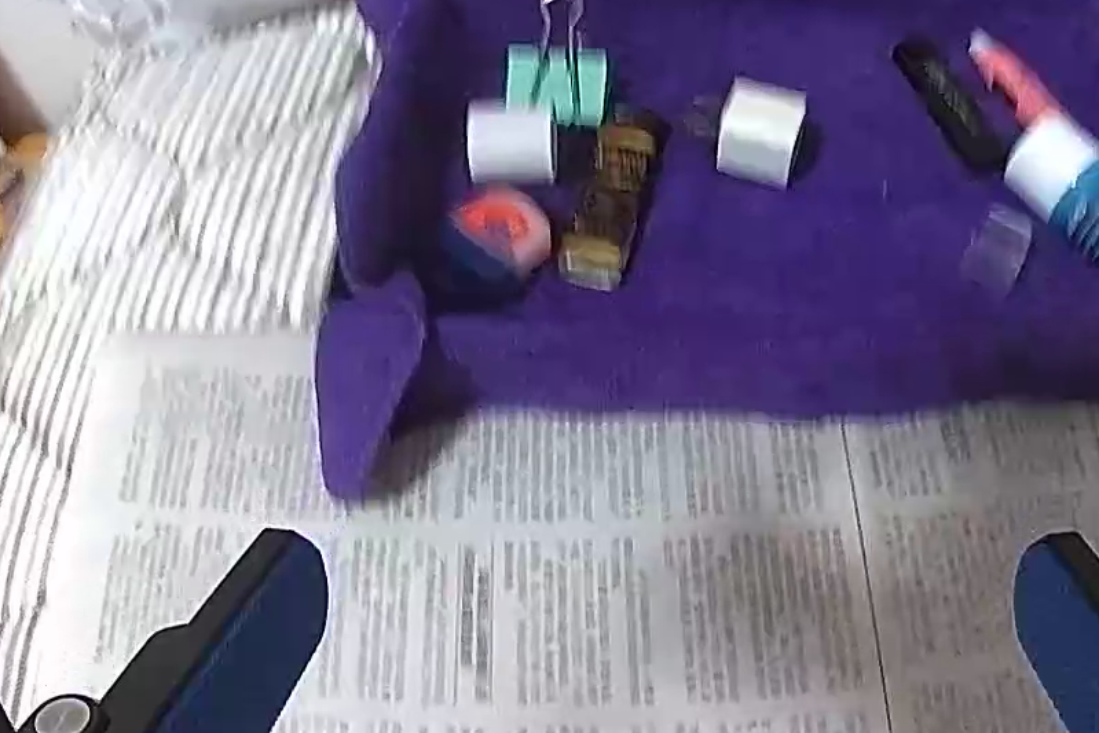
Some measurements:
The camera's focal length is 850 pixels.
Is the white charger located at (762, 124) less wide than 7 cm?
Yes
With the black tube located at (941, 94) as the goal, is the required motion of the white roll located at (509, 142) to the left or to the right in the image?
Right
To get to the white-blue bottle located at (1091, 202), does the green binder clip located at (557, 79) need to travel up or down in the frame?
Down
Horizontally in the photo, is the path from the brown-gold bar located at (614, 198) to the black tube located at (941, 94) to the right or to the left?
Right
To get the white charger located at (762, 124) over to the white roll located at (509, 142), would it have to go right or left in the image?
Left
To reach the white roll located at (509, 142), which way would the white-blue bottle located at (1091, 202) need to slide across the image, right or left?
Left
Is the white-blue bottle located at (1091, 202) on the right-hand or left-hand side of the green binder clip located at (557, 79) in this picture?
Right
